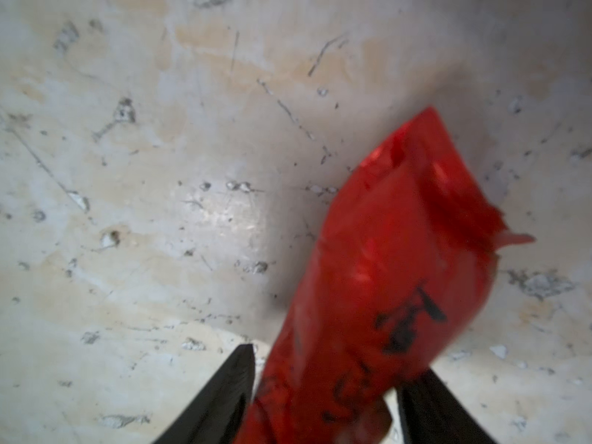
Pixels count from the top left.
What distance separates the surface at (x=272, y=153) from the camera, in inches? 3.1 in.
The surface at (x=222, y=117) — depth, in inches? 3.0 in.
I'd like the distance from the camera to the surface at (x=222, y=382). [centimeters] 7.0 cm.
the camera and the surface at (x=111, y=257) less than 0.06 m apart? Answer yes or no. No.
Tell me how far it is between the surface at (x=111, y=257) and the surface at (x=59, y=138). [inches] 1.6 in.
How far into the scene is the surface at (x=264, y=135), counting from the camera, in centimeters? 7.6 cm.
